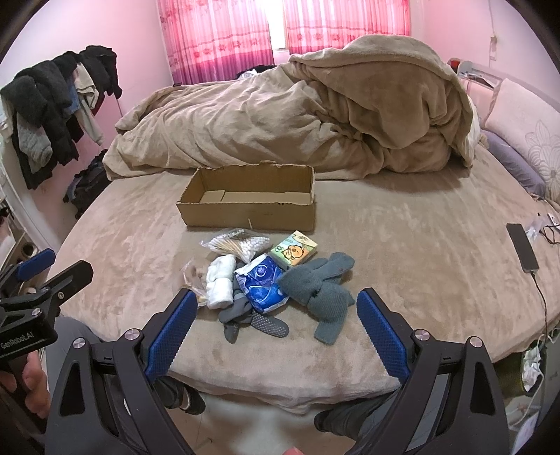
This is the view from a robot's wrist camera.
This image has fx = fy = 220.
Who's farther from the camera here, the blue tissue pack at (261, 284) or the small cartoon-printed pack at (294, 249)?
The small cartoon-printed pack.
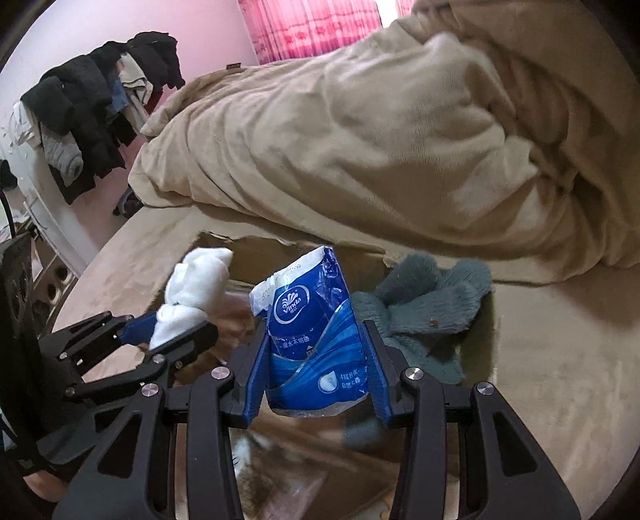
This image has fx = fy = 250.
Who's farther from the camera here, the spot at (267, 451) or the blue tissue pack at (312, 332)?
The spot at (267, 451).
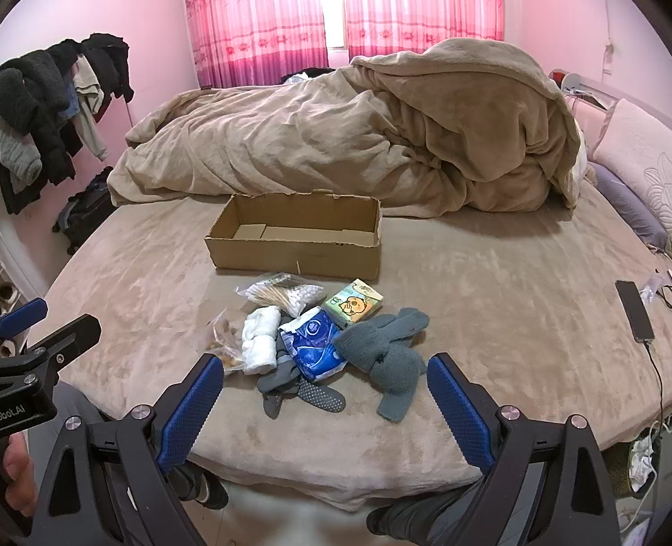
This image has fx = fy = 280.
Who's farther from the camera here, the blue packet at (314, 343) or the rumpled tan duvet at (374, 133)?
The rumpled tan duvet.
